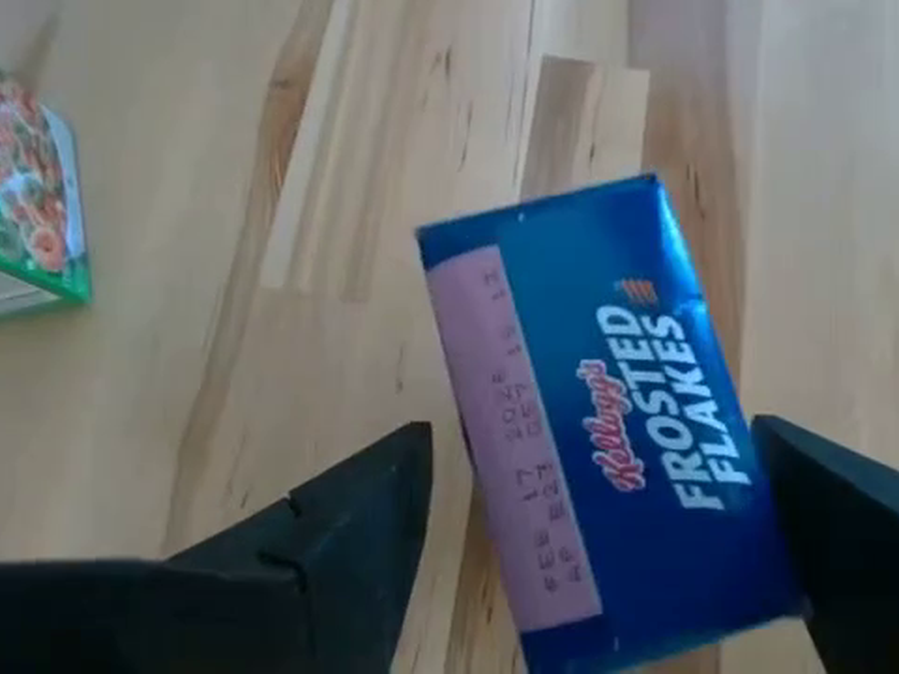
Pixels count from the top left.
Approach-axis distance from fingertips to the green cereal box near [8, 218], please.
3.4 inches

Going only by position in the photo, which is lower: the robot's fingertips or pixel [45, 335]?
the robot's fingertips

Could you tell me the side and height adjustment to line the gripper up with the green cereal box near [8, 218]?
left by 6.7 inches, then up by 1.0 inches

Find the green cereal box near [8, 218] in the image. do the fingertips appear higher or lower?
lower

